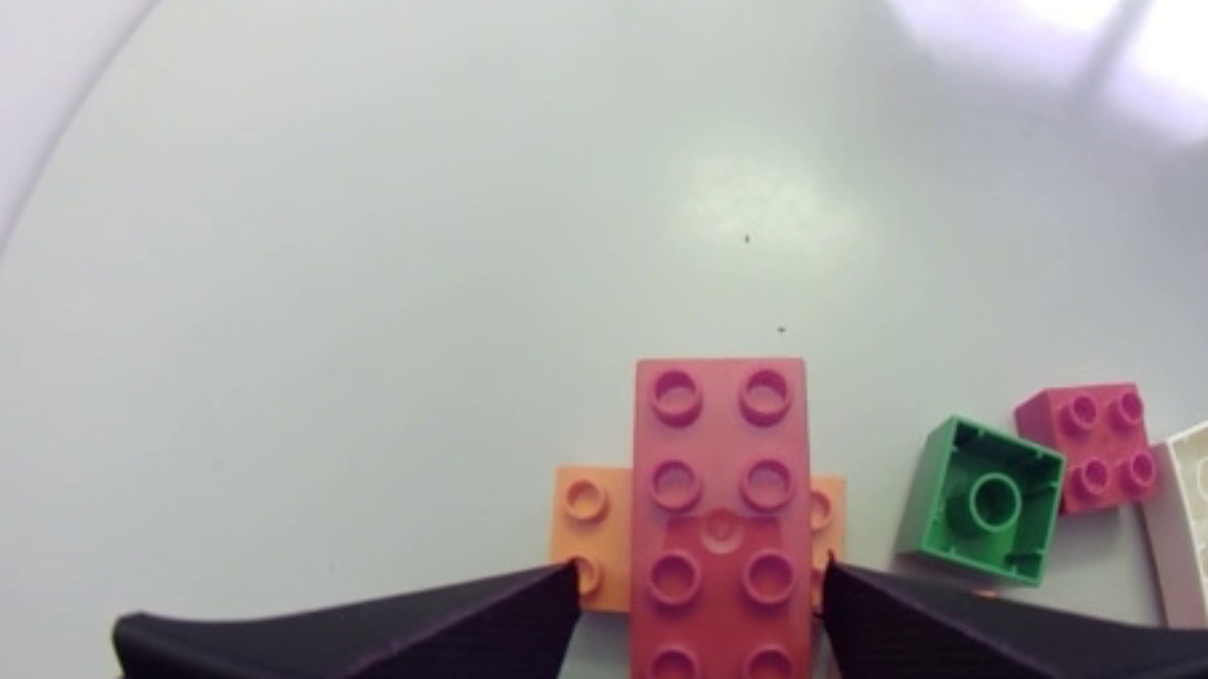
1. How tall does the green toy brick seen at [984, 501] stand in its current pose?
0.023m
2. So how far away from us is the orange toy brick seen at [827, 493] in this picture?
0.123m
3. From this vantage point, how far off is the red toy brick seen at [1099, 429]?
0.125m
